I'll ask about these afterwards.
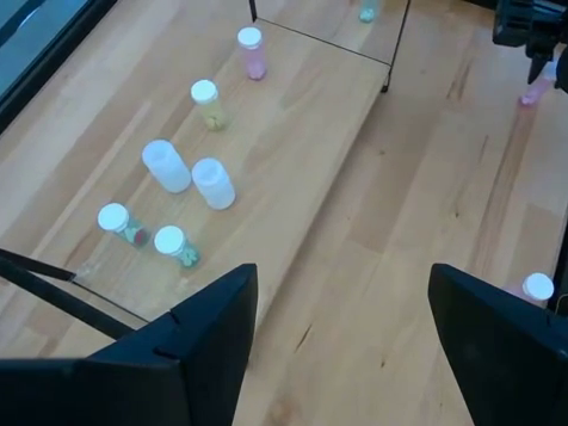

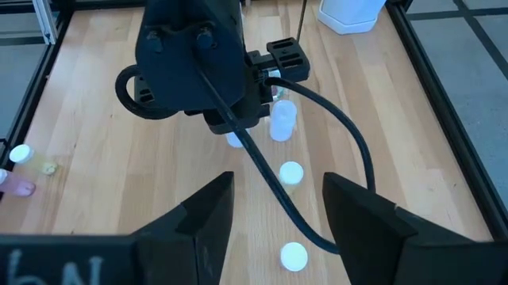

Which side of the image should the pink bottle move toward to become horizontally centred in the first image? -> Left
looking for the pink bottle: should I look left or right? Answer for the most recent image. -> Left
